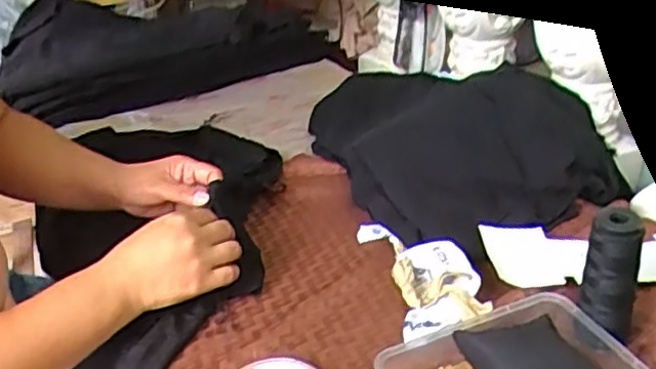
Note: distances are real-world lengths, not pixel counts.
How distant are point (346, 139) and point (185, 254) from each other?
272 mm

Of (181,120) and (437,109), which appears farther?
(181,120)

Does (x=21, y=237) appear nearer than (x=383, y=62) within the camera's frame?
No

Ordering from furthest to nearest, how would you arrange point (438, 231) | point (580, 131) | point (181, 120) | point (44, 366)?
point (181, 120)
point (580, 131)
point (438, 231)
point (44, 366)

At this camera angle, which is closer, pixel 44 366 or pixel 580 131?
pixel 44 366

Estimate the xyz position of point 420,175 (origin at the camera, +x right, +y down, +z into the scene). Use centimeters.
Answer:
(9.5, -0.9, 70.3)

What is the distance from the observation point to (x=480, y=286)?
1.965 ft

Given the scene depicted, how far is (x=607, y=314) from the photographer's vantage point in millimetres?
552

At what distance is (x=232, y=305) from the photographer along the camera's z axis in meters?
0.618

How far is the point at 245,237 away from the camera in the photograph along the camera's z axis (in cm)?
73.4

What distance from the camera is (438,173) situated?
0.706 metres

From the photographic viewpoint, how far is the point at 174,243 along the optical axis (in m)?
0.577

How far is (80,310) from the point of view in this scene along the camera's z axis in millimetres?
540

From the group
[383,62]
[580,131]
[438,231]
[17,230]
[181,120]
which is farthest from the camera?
[17,230]

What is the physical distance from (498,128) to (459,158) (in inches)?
3.18

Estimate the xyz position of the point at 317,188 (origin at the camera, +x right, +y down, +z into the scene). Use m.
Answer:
(-0.013, 0.004, 0.803)

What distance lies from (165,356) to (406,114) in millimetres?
432

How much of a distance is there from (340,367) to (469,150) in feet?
0.973

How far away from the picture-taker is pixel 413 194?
2.230 ft

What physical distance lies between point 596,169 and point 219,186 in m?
0.403

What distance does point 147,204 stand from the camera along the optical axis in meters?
0.700

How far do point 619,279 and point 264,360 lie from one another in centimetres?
28.2

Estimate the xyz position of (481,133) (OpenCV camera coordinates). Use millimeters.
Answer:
(172, -57, 767)
